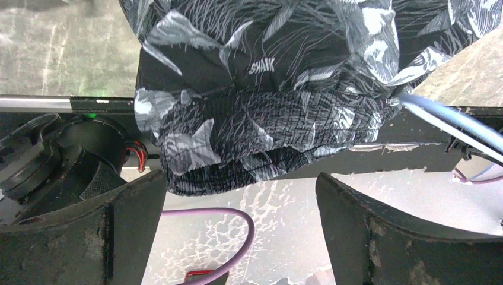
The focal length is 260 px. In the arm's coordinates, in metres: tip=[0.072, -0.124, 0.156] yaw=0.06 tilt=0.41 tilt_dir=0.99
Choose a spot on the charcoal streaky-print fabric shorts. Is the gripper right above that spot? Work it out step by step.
Charcoal streaky-print fabric shorts: at (274, 77)
Going straight down, the gripper lands at: (210, 86)
Gap right in the image ≈ 0.031 m
Gap up in the image ≈ 0.044 m
Image right, in the arm's axes = (cos(yaw), sin(yaw)) = (cos(0.06), sin(0.06)) = (0.998, 0.060)
Image up, in the arm's axes = (-sin(yaw), cos(yaw)) = (-0.060, 0.998)
Move = gap right × image right + gap up × image up = 0.031 × (0.998, 0.060) + 0.044 × (-0.060, 0.998) = (0.028, 0.046) m
Goal = tip + move = (0.072, -0.124) + (0.028, 0.046) = (0.100, -0.078) m
Length of the move = √(0.028² + 0.046²) = 0.054 m
Lined up (within 0.02 m)? 0.054 ≥ 0.02, so no
